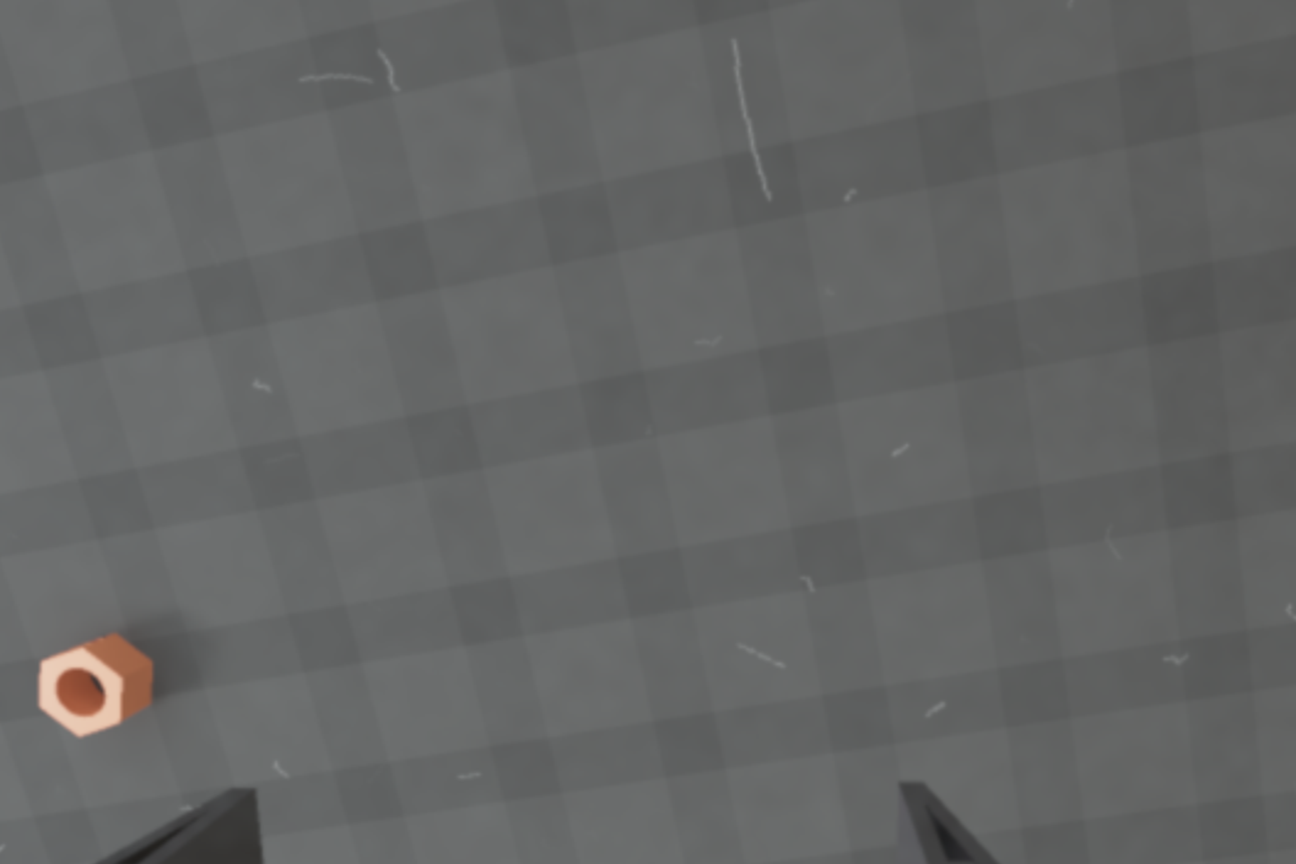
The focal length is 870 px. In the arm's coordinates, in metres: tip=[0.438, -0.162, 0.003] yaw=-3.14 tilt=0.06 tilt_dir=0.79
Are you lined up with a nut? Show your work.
Nut: at (82, 693)
Where the gripper would land: (660, 633)
Gap right in the image ≈ -0.140 m
Gap up in the image ≈ -0.014 m
Image right, in the arm's axes = (cos(yaw), sin(yaw)) = (cos(-3.14), sin(-3.14)) = (-1.000, -0.002)
Image up, in the arm's axes = (-sin(yaw), cos(yaw)) = (0.002, -1.000)
Move = gap right · image right + gap up · image up = -0.140 · (-1.000, -0.002) + (-0.014) · (0.002, -1.000) = (0.140, 0.014) m
Goal = tip + move = (0.438, -0.162) + (0.140, 0.014) = (0.578, -0.148) m
Distance to move = √(0.140² + 0.014²) = 0.141 m
Lined up (within 0.02 m)? 0.141 ≥ 0.02, so no
